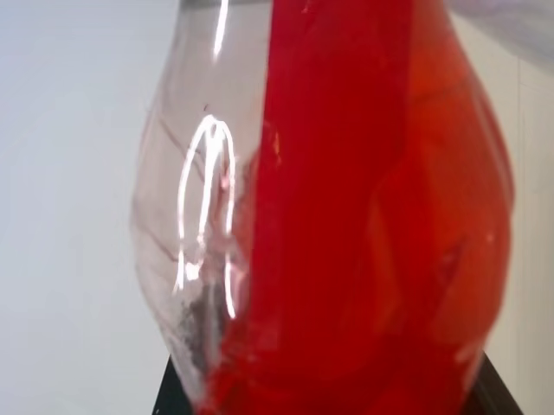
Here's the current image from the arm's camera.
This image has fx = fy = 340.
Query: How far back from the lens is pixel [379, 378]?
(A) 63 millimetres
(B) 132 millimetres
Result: (A) 63 millimetres
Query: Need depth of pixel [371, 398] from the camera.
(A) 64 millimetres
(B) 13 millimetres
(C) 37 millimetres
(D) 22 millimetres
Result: (A) 64 millimetres
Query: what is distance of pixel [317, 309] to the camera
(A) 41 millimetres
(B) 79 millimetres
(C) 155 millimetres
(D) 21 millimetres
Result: (B) 79 millimetres
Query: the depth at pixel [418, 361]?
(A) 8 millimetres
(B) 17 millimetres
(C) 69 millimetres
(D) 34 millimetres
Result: (C) 69 millimetres
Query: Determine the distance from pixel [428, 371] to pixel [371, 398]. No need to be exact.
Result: 14 millimetres
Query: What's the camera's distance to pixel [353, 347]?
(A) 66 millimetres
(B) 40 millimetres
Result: (A) 66 millimetres
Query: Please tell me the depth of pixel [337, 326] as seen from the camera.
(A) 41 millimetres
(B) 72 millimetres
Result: (B) 72 millimetres
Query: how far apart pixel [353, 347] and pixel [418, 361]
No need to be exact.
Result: 15 millimetres
